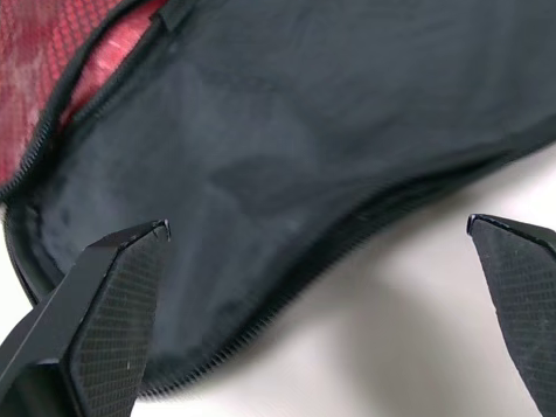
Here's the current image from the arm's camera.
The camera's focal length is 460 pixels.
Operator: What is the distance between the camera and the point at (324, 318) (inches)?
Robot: approximately 5.6 inches
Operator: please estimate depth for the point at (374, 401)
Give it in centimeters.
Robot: approximately 13.1 centimeters
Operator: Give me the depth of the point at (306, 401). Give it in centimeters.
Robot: approximately 13.8 centimeters
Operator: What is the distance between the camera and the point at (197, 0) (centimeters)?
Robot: approximately 18.9 centimeters
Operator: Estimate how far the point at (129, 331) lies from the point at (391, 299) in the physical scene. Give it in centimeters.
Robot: approximately 8.4 centimeters
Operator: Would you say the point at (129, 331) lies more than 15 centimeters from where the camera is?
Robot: no
